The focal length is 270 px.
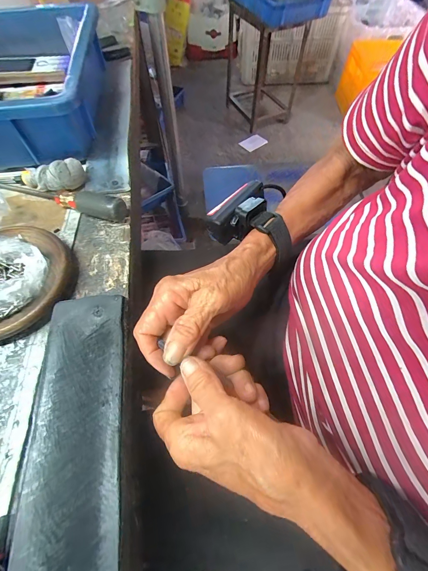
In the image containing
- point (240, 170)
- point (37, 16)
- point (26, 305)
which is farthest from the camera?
point (240, 170)

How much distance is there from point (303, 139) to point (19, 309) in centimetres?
148.6

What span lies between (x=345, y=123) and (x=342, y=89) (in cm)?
148.9

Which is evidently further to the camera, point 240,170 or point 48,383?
point 240,170

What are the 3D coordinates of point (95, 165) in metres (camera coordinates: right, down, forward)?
(-0.144, -0.146, 0.327)

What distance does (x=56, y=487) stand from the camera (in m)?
0.164

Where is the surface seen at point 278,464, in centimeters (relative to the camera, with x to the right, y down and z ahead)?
(3.1, 8.8, 13.2)

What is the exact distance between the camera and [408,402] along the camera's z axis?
0.536 feet

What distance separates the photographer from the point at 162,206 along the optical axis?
41.01 inches

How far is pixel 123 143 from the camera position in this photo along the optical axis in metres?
0.343

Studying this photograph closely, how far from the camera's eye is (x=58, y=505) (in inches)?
6.31

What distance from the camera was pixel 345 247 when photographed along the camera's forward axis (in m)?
0.218

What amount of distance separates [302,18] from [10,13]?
41.34 inches

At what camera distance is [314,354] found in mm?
227

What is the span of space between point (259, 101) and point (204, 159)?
1.389 feet

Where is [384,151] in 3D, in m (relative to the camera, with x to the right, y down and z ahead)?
(0.146, -0.115, 0.231)

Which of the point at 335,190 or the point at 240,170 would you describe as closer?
the point at 335,190

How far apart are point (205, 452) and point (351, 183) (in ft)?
0.967

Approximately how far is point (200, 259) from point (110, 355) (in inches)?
8.21

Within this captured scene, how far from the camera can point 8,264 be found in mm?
249

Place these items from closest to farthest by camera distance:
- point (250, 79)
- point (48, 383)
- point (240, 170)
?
point (48, 383) < point (240, 170) < point (250, 79)

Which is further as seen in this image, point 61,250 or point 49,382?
point 61,250

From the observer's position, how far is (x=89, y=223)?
0.291 metres
